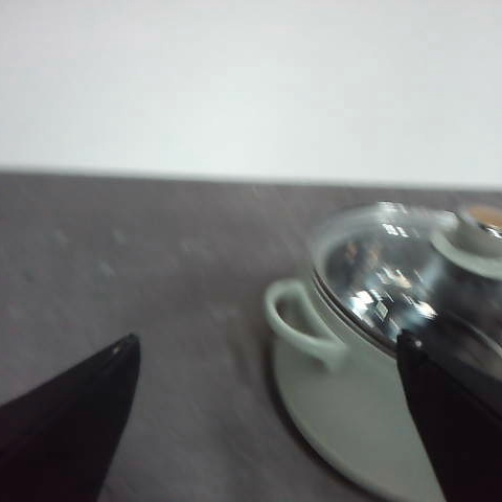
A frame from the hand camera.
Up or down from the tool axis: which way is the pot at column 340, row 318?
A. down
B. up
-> A
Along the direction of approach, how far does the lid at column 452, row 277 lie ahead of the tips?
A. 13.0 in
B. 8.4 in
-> B
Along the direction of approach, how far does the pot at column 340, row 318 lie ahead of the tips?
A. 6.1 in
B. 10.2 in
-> A
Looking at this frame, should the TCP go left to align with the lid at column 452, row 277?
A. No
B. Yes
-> A
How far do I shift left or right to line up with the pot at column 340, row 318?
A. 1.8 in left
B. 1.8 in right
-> B
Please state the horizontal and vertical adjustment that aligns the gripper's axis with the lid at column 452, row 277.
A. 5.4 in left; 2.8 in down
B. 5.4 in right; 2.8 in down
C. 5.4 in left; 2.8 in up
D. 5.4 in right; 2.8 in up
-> B
